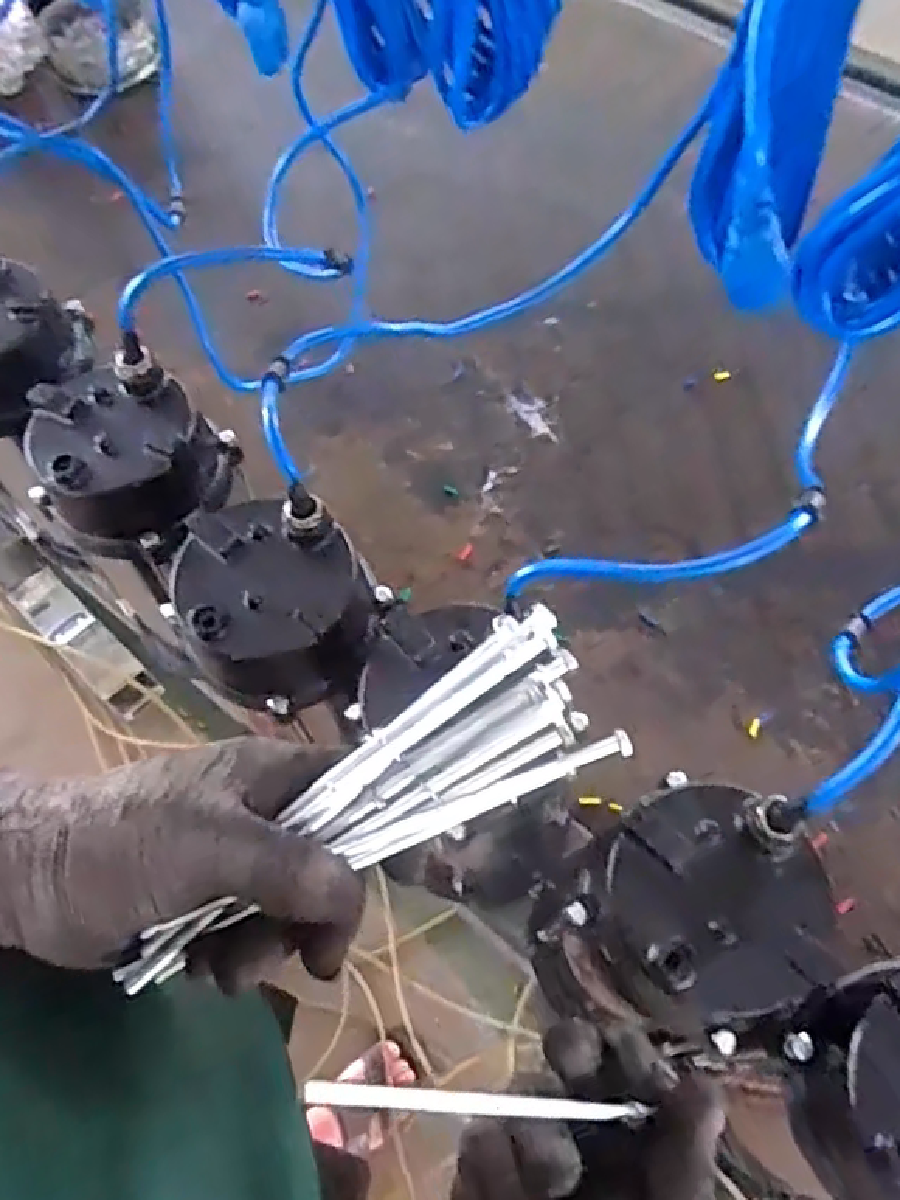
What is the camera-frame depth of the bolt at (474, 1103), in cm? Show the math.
Opposite edges: (301, 1092), (644, 1116)
Physical size across the view ≈ 12.3 cm
Size in the image = √((644 − 301)² + (1116 − 1092)²) = 344 px
Focal length ≈ 870 px
Distance = focal length × physical size / size in the image = 870 × 12.3 / 344 = 31.1 cm
